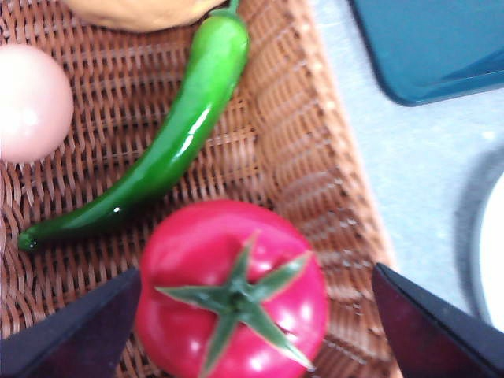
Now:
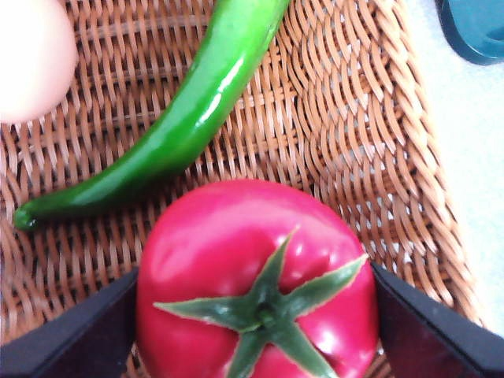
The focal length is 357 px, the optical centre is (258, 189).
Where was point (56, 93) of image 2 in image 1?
[57, 138]
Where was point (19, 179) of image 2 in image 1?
[22, 209]
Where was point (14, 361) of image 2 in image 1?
on the gripper
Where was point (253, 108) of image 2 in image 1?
[220, 145]
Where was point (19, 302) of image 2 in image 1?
[21, 314]
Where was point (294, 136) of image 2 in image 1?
[255, 168]
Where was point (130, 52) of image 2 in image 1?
[117, 102]
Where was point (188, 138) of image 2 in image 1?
[166, 171]
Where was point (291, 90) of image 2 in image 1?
[252, 130]
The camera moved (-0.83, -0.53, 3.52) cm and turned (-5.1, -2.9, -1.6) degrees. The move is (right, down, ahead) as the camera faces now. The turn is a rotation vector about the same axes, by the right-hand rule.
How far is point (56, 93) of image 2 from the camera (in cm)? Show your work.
Match in image 1: (57, 138)
Lens distortion: small
With the camera's turn undone = (57, 138) rotated by (5.1, 2.9, 1.6) degrees = (79, 102)
Parallax in x = 79 - 56 = 23 px
Pixels from centre = 79 - 258 = -179 px
Depth = (focal length * move right - pixels from centre * move ahead) / parallax = (357 * (-0.83) - (-179) * 3.52) / 23 = (-296.31 - (-630.08)) / 23 = 333.77 / 23 = 14.5 cm
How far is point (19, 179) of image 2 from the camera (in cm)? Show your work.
Match in image 1: (22, 209)
Lens distortion: small
With the camera's turn undone = (22, 209) rotated by (5.1, 2.9, 1.6) degrees = (47, 171)
Parallax in x = 47 - 19 = 28 px
Pixels from centre = 47 - 258 = -211 px
Depth = (focal length * move right - pixels from centre * move ahead) / parallax = (357 * (-0.83) - (-211) * 3.52) / 28 = (-296.31 - (-742.72)) / 28 = 446.41 / 28 = 15.9 cm
